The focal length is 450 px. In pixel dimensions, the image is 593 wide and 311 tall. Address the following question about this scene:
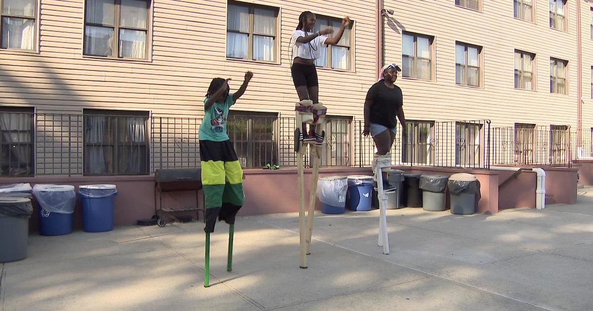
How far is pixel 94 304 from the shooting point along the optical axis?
12.6ft

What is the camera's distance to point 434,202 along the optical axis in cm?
959

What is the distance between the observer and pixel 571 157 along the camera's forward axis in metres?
17.8

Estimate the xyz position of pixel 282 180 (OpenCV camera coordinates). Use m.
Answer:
(-0.30, 0.53, 9.39)

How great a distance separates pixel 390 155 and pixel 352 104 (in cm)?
710

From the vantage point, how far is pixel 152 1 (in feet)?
33.5

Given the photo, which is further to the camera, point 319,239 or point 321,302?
point 319,239

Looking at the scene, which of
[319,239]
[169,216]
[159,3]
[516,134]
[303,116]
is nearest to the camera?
[303,116]

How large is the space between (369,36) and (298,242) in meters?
8.43

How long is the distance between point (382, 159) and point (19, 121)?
7.76 metres

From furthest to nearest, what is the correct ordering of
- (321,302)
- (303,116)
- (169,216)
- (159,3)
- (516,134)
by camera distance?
(516,134), (159,3), (169,216), (303,116), (321,302)

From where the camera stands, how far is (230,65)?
11102mm

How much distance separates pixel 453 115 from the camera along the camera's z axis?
14.9 meters

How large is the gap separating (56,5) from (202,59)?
3198mm

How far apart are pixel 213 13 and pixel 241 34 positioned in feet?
2.99

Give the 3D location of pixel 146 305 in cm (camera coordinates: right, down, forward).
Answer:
(-127, 127, 378)

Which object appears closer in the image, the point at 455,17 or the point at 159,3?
the point at 159,3

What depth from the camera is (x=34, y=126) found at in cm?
923

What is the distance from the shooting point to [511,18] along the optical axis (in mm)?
16406

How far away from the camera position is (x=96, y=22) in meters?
9.84

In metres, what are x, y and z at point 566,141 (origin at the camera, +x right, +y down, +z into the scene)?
(10.28, -0.54, 17.00)

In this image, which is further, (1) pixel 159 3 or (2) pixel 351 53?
(2) pixel 351 53

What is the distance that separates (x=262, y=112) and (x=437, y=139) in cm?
610
